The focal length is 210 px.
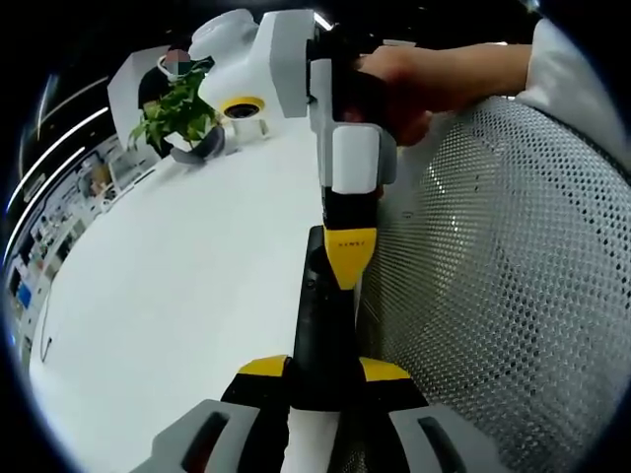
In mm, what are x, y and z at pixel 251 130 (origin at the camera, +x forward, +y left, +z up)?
(498, 212, 346)

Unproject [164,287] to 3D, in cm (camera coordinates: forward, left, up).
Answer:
(18.2, 18.3, -4.1)

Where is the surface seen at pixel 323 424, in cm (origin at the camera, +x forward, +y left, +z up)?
(9.5, 0.1, -10.5)

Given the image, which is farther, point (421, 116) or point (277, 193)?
point (277, 193)

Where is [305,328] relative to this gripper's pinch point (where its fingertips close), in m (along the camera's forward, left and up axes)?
(-0.010, 0.009, 0.006)

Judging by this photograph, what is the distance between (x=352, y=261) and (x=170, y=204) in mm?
408

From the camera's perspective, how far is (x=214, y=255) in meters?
0.209

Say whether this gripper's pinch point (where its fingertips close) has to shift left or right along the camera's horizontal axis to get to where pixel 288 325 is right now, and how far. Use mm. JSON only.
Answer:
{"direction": "left", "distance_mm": 25}

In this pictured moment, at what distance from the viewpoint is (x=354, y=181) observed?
87 mm

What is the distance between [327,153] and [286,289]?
0.394ft

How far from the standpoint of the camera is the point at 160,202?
0.352m

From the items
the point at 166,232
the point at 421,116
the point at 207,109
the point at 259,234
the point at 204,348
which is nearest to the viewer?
the point at 421,116

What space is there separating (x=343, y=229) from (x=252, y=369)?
82mm

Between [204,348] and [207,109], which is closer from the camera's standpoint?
[204,348]

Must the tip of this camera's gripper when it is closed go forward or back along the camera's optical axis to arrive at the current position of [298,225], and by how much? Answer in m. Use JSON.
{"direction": "forward", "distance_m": 0.105}

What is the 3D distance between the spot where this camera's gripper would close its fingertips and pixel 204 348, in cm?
10.0

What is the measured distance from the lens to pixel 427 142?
0.479ft

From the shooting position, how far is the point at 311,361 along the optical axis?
10.0cm

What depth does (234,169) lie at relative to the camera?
1.278ft

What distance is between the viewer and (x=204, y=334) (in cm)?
14.3

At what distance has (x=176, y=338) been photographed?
13.9cm

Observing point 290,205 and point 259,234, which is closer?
point 259,234

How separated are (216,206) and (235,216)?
2.41 inches

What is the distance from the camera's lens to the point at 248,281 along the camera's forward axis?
0.591 ft

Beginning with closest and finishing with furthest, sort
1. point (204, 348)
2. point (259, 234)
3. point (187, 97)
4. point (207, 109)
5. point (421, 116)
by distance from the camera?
point (421, 116) → point (204, 348) → point (259, 234) → point (187, 97) → point (207, 109)

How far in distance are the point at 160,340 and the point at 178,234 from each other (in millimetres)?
168

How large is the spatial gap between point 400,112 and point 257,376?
0.524ft
